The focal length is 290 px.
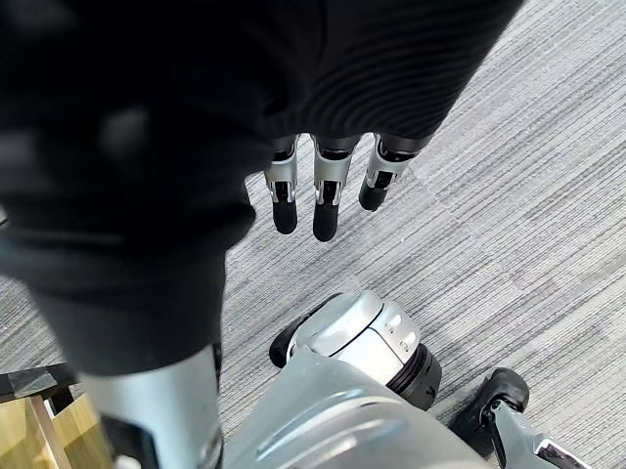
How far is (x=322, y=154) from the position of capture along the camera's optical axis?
0.142 m

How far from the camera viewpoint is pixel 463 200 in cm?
50.0

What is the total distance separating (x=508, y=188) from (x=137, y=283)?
1.918 feet

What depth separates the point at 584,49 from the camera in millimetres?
485

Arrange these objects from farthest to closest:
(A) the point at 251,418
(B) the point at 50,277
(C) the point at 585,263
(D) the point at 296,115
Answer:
(C) the point at 585,263 → (A) the point at 251,418 → (D) the point at 296,115 → (B) the point at 50,277

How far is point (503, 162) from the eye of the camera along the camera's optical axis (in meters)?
0.496

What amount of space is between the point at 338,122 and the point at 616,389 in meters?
0.641

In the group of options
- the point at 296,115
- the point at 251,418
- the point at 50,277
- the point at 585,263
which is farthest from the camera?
the point at 585,263

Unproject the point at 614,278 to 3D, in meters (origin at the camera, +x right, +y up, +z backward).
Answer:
(0.483, -0.053, -0.449)

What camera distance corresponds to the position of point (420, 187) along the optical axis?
517 millimetres

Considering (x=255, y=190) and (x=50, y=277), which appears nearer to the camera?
(x=50, y=277)

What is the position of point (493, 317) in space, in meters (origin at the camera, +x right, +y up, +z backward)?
(0.306, -0.117, -0.476)

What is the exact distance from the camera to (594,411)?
0.437 metres

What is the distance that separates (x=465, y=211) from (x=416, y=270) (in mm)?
129

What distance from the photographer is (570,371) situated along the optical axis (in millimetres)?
449

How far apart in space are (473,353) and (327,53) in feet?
1.786

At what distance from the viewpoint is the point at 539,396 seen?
45.4cm

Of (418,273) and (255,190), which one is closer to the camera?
(418,273)

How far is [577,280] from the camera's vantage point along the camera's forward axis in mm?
458

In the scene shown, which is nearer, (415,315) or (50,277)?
(50,277)

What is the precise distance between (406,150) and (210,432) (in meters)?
0.114

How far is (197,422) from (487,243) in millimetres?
536

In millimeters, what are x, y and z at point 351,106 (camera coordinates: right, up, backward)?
(11, 32, -67)
